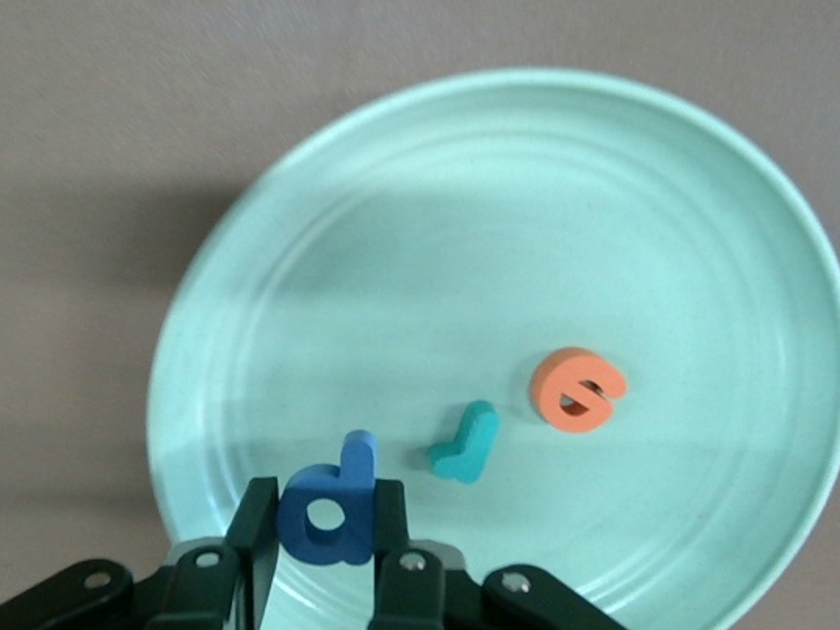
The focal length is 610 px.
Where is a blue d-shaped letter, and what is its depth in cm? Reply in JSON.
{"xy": [350, 483], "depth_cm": 15.0}
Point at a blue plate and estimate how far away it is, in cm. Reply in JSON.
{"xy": [485, 223], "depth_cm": 17.3}
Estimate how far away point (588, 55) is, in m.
0.167
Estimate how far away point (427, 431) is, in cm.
19.0
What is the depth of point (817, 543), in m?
0.211
